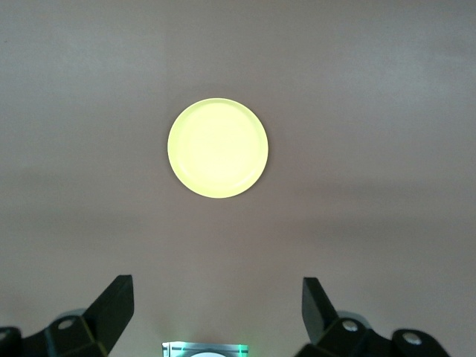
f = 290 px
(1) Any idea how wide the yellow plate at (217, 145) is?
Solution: Something like 18.7 cm.
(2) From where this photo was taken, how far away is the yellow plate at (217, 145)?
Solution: 54.4 cm from the camera.
